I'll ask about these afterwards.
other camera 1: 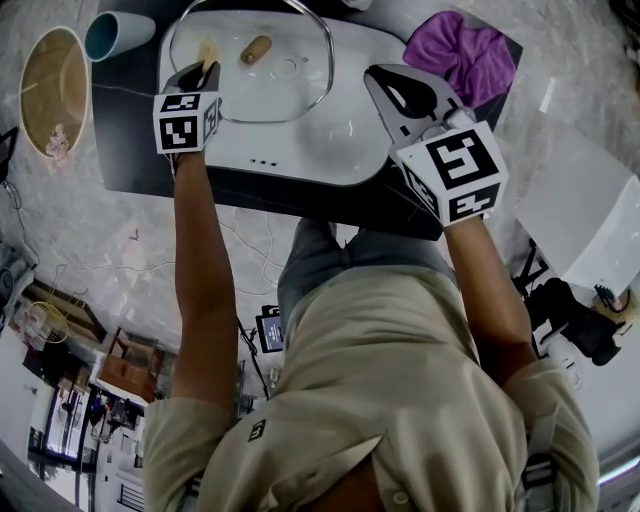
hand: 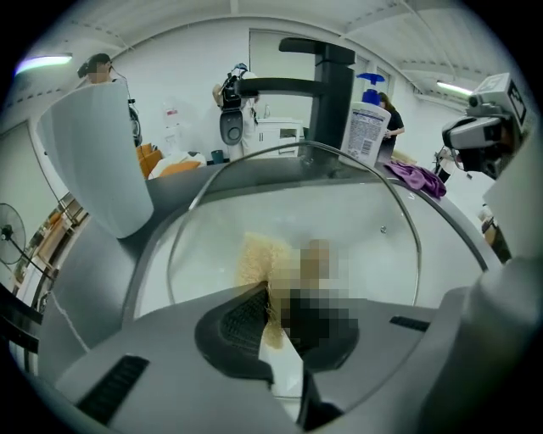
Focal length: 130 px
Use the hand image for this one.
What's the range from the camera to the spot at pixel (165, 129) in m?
1.48 m
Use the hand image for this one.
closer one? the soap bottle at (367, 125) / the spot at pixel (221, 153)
the soap bottle at (367, 125)
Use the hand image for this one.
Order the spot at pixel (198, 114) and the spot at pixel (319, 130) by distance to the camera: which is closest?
the spot at pixel (319, 130)
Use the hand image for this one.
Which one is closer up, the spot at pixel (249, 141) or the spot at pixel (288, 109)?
the spot at pixel (249, 141)
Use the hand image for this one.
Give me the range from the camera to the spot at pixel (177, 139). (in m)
1.61 m
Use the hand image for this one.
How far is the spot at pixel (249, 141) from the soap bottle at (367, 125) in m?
1.85 m
